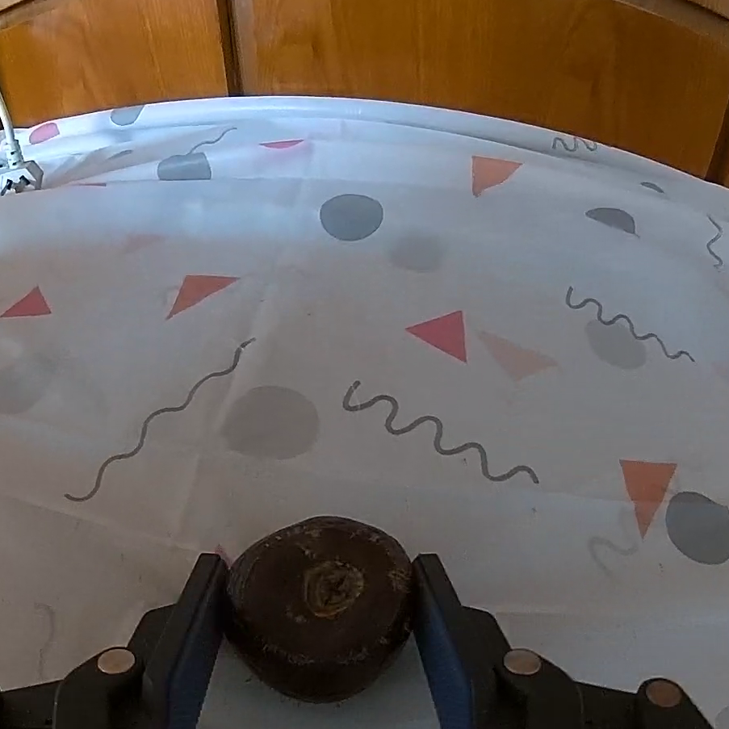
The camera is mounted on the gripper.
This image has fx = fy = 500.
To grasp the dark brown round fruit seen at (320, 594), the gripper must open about 40 mm.
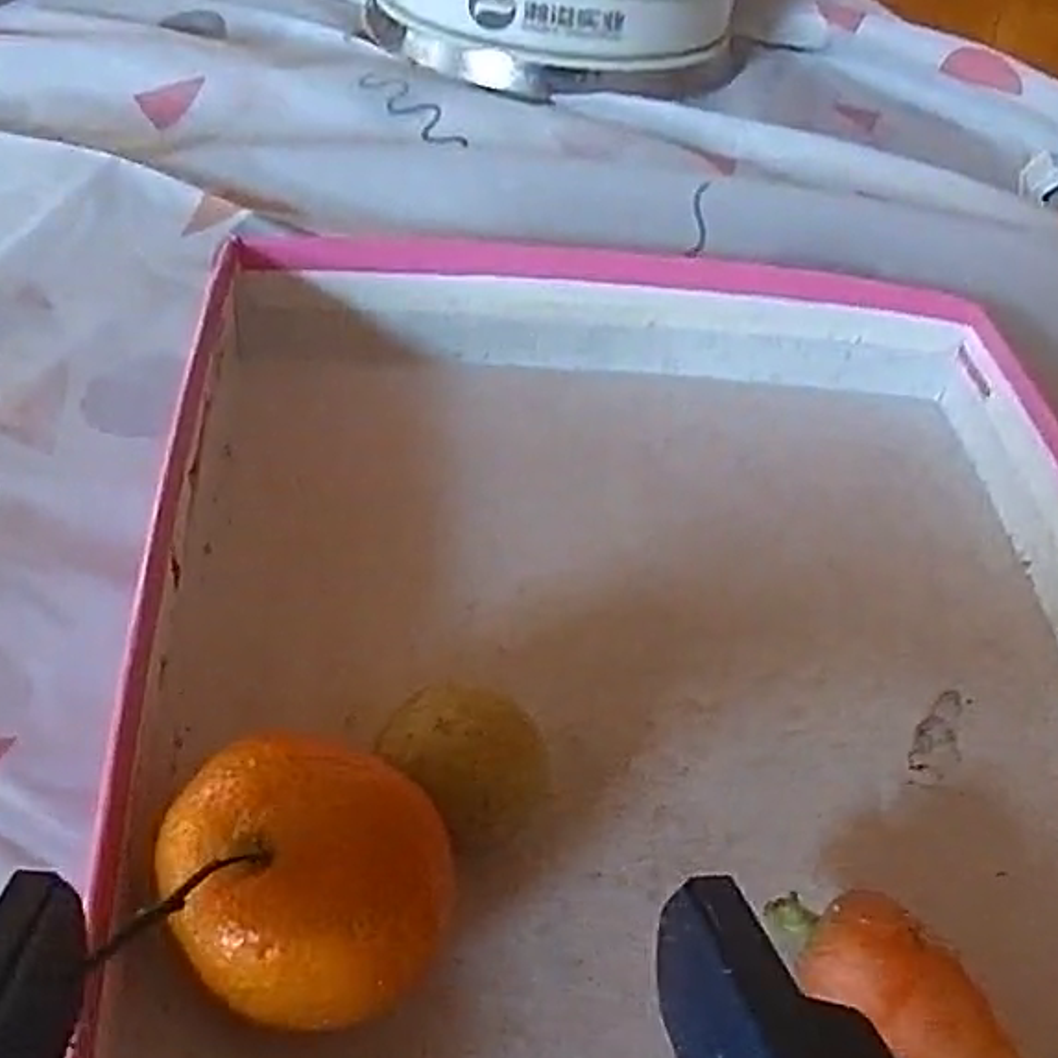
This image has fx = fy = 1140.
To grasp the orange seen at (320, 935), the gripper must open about 39 mm.
